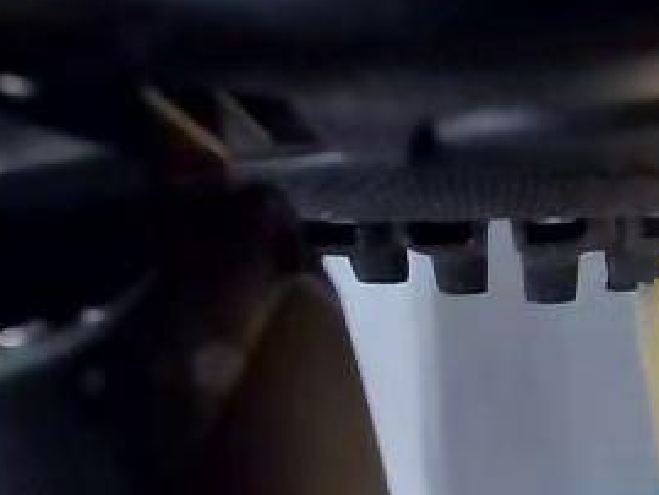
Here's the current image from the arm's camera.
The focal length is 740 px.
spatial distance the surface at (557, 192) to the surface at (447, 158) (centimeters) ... 1.5
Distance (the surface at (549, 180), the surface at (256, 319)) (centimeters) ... 3.1
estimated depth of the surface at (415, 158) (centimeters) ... 6.5
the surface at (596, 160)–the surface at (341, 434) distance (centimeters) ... 3.5
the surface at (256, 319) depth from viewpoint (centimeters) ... 6.2
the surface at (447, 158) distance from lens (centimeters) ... 6.5
